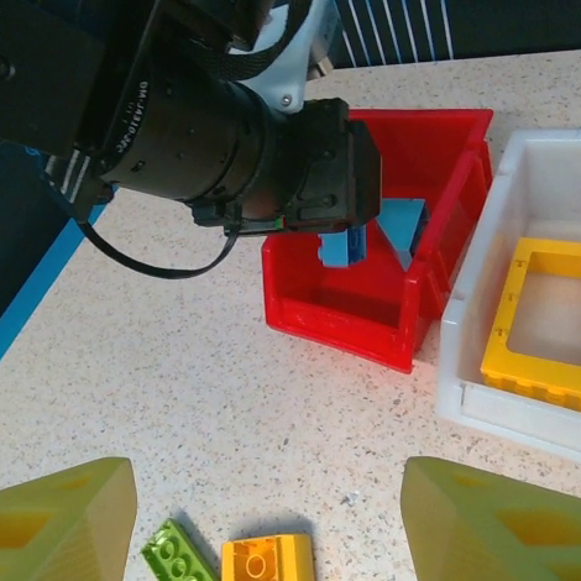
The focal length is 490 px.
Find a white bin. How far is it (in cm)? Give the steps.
Location: (568, 184)
Edges: (545, 131), (545, 449)
Apparent span = 449 − 131 = 318 px
True span ≈ 18.7 cm
Depth = focal length × true span ÷ apparent span = 490 × 18.7 ÷ 318 = 28.8 cm
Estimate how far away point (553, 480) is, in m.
0.272
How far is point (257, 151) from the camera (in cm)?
21.0
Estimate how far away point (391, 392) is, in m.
0.339
